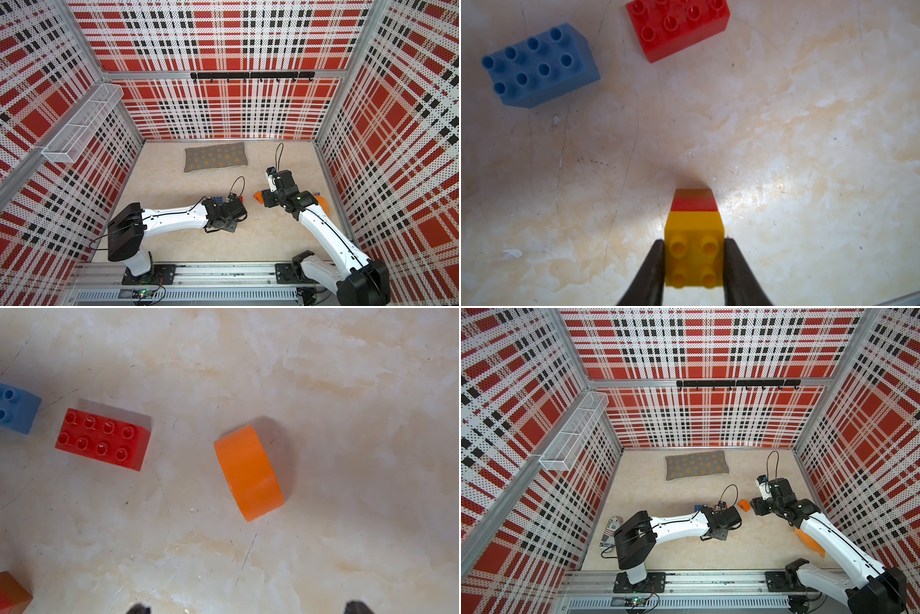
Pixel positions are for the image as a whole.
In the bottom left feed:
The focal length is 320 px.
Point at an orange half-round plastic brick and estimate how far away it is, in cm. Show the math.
Position in the image: (248, 472)
Endpoints: (231, 433), (266, 512)
Span in the image = √((266 - 231)² + (512 - 433)²) = 86 px
Real span ≈ 6.0 cm
Depth = focal length × real span / span in the image = 320 × 6.0 / 86 = 22.3 cm
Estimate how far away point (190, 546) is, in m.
0.250
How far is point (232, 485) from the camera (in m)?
0.222
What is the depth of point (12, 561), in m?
0.256
